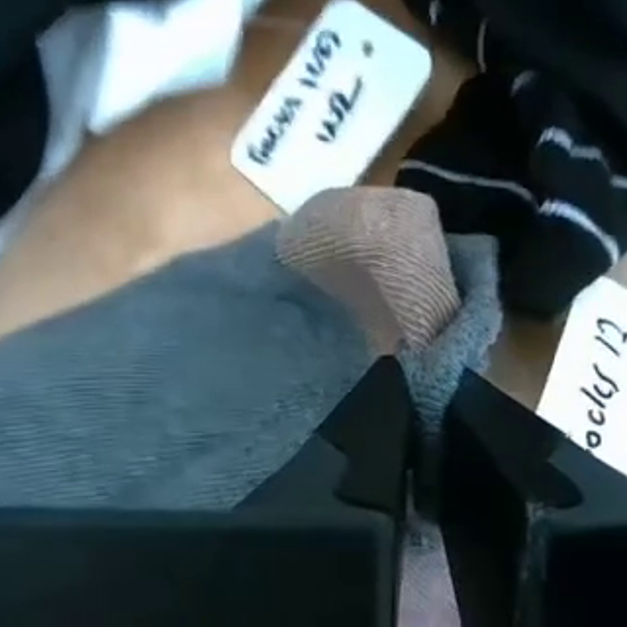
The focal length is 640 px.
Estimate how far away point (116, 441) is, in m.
0.136
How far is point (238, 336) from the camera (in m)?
0.142
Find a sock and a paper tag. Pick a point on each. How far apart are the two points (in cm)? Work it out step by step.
Sock: at (142, 404), depth ~ 13.8 cm
Paper tag: at (345, 89), depth ~ 15.5 cm
Offset across the image ~ 8.6 cm
Depth offset = 15.5 - 13.8 = 1.7 cm
Straight-line distance = sqrt(offset across the image**2 + depth offset**2) = sqrt(8.6**2 + 1.7**2) = 8.8 cm
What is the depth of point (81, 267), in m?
0.164
